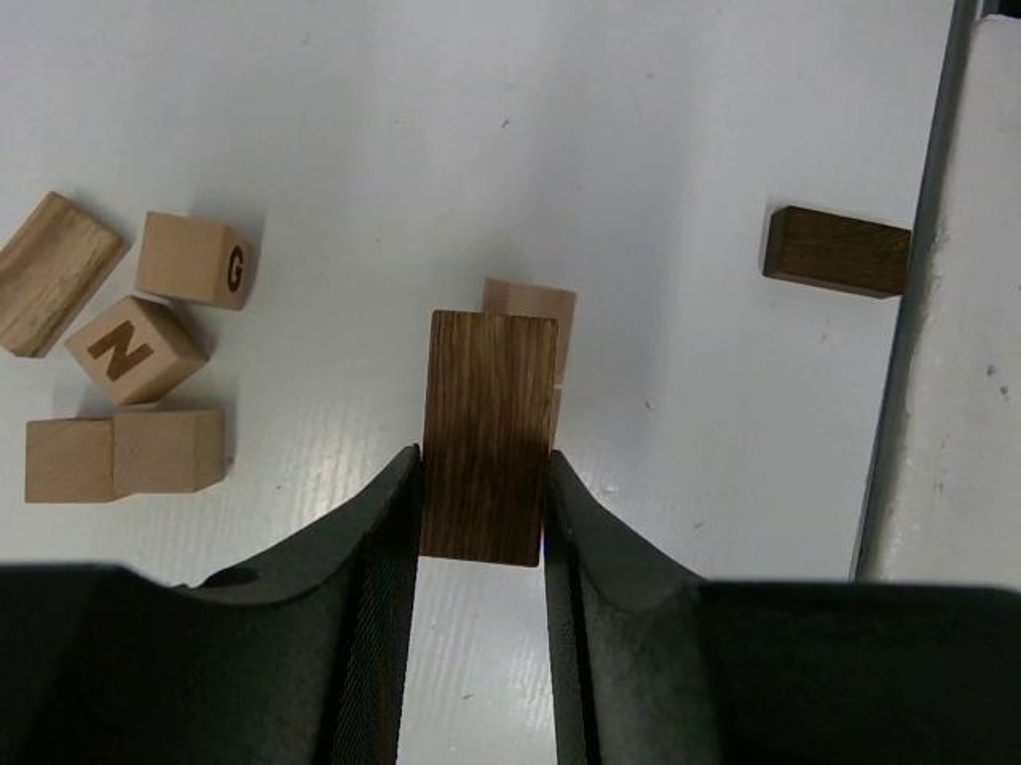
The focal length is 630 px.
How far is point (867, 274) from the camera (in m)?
0.271
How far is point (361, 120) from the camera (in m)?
0.263
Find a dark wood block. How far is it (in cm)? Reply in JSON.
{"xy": [490, 359], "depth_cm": 14.6}
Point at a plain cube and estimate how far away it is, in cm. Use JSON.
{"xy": [168, 453], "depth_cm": 22.7}
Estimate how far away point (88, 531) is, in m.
0.252
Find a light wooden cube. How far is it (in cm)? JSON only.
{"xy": [133, 349], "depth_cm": 22.6}
